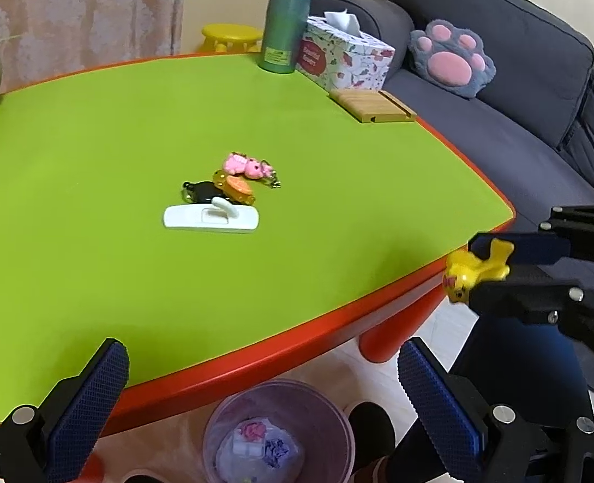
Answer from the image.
Question: How far apart are the wooden stand near (373, 105) and the green table near (42, 221) in real space, point to point in cm?
Answer: Roughly 45.2 centimetres.

Question: What depth does the camera see the teal bottle near (284, 28) at in cm?
Answer: Roughly 46.1 centimetres.

Question: What's the depth to the wooden stand near (373, 105) in cm?
Answer: Roughly 46.9 centimetres.

Question: Any idea how far the tissue box near (344, 53) is from the pale crumpled wad near (259, 451) in cm?
Answer: Roughly 67.1 centimetres.

Question: Is the green table near (42, 221) farther from the camera than the pale crumpled wad near (259, 451), or is it the other way around?
Answer: The pale crumpled wad.

